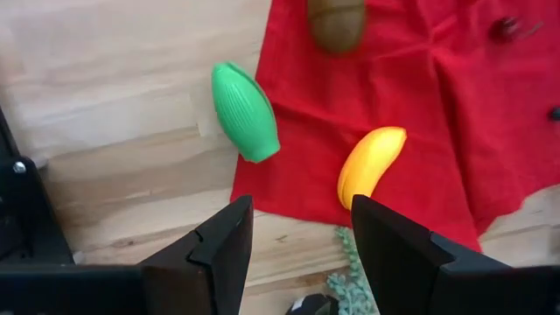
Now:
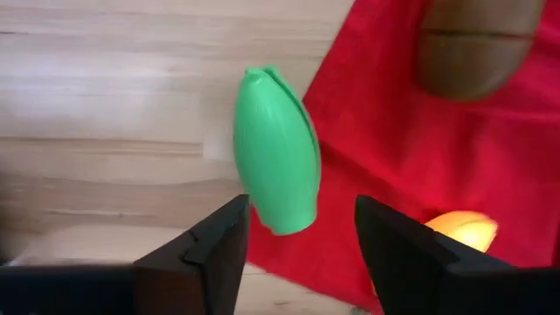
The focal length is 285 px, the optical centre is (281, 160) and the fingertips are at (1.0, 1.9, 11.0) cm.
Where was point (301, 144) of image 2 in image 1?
[258, 104]
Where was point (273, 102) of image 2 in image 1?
[234, 82]
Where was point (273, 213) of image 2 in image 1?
[251, 150]
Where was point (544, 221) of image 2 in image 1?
[434, 119]
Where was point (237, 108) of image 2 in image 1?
[213, 93]
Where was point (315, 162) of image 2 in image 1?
[270, 113]
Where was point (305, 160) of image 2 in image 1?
[263, 112]
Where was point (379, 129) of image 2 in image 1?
[307, 86]
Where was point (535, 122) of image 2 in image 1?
[398, 56]
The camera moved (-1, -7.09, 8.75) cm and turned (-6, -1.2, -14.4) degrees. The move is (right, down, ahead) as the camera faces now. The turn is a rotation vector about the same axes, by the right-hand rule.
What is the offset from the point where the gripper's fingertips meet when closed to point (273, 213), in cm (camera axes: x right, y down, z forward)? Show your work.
Match in image 1: (251, 150)
Lens distortion: small
With the camera's turn undone = (251, 150) rotated by (6, 1.2, 14.4) degrees = (264, 114)
Disparity in y = 114 - 213 = -99 px
Pixels from centre = 114 - 160 = -46 px
Depth = (focal length * move down - pixels from centre * move ahead) / disparity = (285 * (-7.09) - (-46) * 8.75) / (-99) = (-2020.65 - (-402.5)) / (-99) = -1618.15 / (-99) = 16.3 cm
Right of the camera = (x - centre x) * depth / focal length = (273 - 281) * 16.3 / 285 = -0.5 cm
Down from the camera = (y - centre y) * depth / focal length = (213 - 160) * 16.3 / 285 = 3.0 cm
From the fingertips = (right, down, depth) - fingertips = (-0.5, 3.0, 16.3) - (1.0, 1.9, 11.0) = (-1.5, 1.1, 5.3) cm
Between the fingers? no
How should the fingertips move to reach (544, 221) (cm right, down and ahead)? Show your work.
Match in image 1: (434, 119)
Lens distortion: small
With the camera's turn undone = (434, 119) rotated by (6, 1.2, 14.4) degrees = (453, 129)
Disparity in y = 129 - 221 = -92 px
Pixels from centre = 129 - 160 = -31 px
Depth = (focal length * move down - pixels from centre * move ahead) / disparity = (285 * (-7.09) - (-31) * 8.75) / (-92) = (-2020.65 - (-271.25)) / (-92) = -1749.4 / (-92) = 19.0 cm
Right of the camera ~ 17.8 cm
Down from the camera ~ 4.2 cm
From the fingertips = (right, down, depth) - fingertips = (17.8, 4.2, 19.0) - (1.0, 1.9, 11.0) = (16.8, 2.3, 8.0) cm
Between the fingers? no
